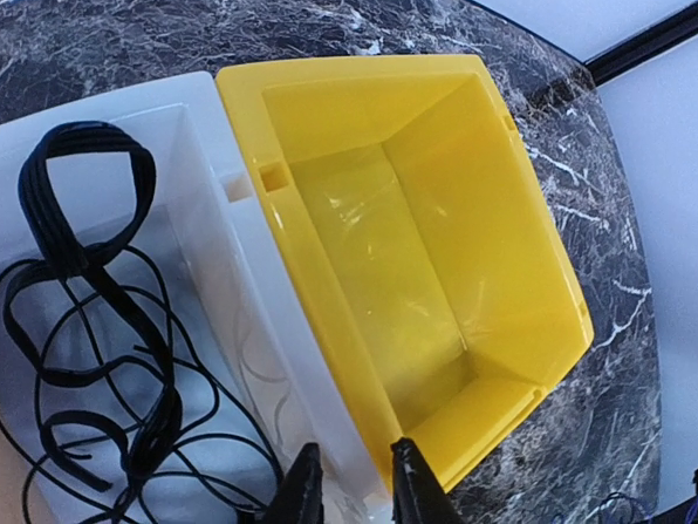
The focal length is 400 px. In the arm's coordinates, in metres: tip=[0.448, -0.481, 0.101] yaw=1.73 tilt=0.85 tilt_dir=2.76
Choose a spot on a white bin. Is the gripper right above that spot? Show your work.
White bin: at (202, 196)
Where the gripper would land: (349, 453)
Offset right in the image ~ -0.038 m
Offset up in the image ~ 0.071 m
Image right, in the arm's axes = (cos(yaw), sin(yaw)) = (cos(1.73), sin(1.73)) = (-0.159, 0.987)
Image up, in the arm's axes = (-sin(yaw), cos(yaw)) = (-0.987, -0.159)
Move = offset right * image right + offset up * image up = -0.038 * (-0.159, 0.987) + 0.071 * (-0.987, -0.159) = (-0.064, -0.049) m
New position = tip + move = (0.448, -0.481) + (-0.064, -0.049) = (0.384, -0.530) m
Distance to move = sqrt((-0.064)**2 + (-0.049)**2) = 0.081 m
Lined up (within 0.02 m)? 0.081 >= 0.02, so no
